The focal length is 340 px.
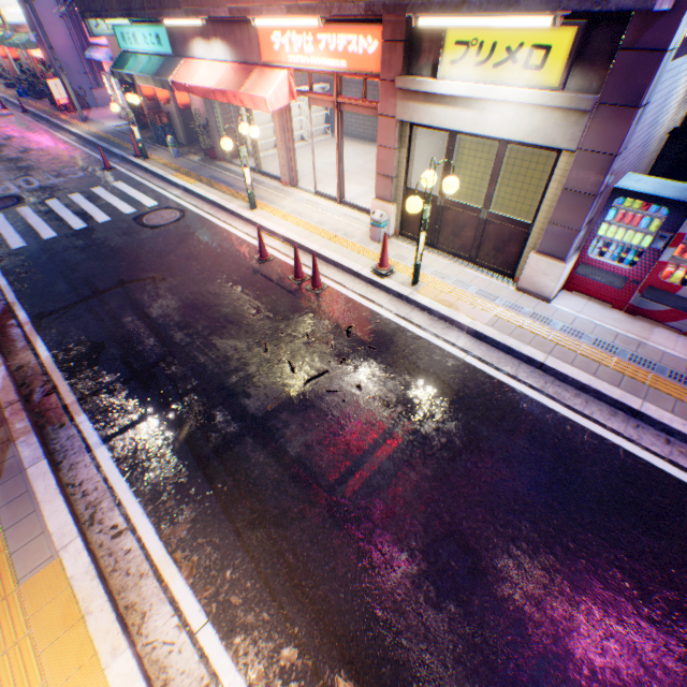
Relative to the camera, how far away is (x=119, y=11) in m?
10.5

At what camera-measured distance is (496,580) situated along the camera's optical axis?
3.71m

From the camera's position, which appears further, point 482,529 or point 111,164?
point 111,164

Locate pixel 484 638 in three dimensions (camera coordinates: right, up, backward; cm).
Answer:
(139, -289, -337)

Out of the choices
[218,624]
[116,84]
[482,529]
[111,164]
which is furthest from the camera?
[116,84]

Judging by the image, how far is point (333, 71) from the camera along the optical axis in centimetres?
763

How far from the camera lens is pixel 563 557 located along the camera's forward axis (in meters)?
3.85

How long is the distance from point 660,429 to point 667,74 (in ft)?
18.4

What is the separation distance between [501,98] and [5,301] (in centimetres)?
1061

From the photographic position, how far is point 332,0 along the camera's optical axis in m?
5.85

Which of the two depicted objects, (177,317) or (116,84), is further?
(116,84)

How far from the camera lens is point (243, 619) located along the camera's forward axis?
3.50 meters

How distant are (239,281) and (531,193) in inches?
303

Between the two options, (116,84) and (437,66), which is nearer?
(437,66)

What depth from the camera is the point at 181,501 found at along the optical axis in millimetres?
4367

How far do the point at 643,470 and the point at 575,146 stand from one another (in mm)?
4788

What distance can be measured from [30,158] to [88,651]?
20092mm

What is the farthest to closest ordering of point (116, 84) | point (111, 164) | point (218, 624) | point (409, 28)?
point (116, 84), point (111, 164), point (409, 28), point (218, 624)

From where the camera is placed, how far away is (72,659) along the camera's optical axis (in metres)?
3.15

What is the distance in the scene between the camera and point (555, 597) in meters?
3.59

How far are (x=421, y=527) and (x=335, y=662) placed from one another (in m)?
1.55

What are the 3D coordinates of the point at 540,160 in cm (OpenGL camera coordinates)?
(478, 444, -834)

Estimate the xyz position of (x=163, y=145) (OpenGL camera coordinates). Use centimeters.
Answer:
(-824, 908, -1575)
